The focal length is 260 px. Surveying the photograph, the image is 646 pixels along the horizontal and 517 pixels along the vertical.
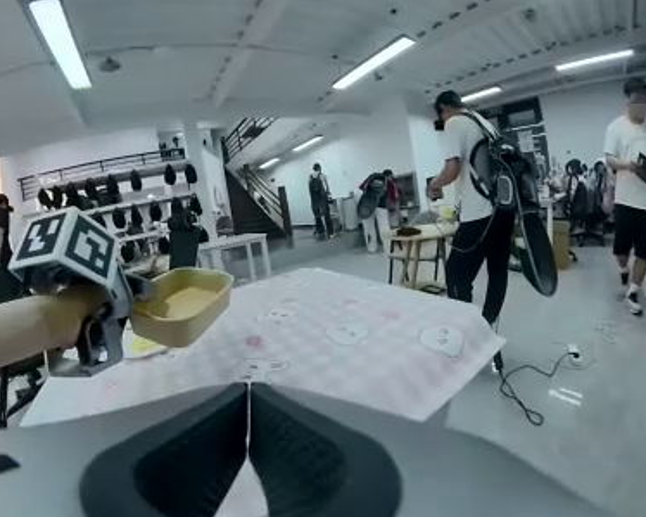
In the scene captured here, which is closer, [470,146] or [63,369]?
[63,369]

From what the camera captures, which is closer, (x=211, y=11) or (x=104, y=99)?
(x=211, y=11)

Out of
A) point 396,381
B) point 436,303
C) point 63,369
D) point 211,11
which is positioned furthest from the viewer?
point 211,11

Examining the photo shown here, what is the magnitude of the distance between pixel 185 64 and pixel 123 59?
739 millimetres

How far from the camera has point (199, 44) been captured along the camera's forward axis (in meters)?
2.039

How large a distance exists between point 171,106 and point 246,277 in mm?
2970

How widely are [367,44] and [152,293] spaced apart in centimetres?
389.0

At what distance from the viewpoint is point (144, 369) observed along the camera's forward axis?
38.0cm

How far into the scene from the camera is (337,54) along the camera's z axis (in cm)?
303.3

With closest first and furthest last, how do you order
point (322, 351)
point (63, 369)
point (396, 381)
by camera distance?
point (63, 369), point (396, 381), point (322, 351)

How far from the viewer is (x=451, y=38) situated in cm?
287.5

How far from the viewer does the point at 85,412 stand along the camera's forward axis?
25.5 centimetres

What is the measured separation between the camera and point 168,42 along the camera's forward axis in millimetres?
1827

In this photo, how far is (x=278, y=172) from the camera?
579.7 centimetres

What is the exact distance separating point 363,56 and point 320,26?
3.529 feet

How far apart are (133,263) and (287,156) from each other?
4108mm

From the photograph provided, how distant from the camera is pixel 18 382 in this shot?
38.21 inches

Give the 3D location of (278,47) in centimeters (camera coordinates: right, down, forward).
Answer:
(-38.1, -250.3, 257.2)

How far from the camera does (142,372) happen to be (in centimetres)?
37.0

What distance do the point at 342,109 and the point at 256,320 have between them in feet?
16.708

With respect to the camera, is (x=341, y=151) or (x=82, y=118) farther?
(x=341, y=151)

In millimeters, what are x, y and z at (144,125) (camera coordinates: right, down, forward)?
(-2508, -1995, 2943)

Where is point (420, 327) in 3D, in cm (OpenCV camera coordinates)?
(17.8, 12.3, 47.5)
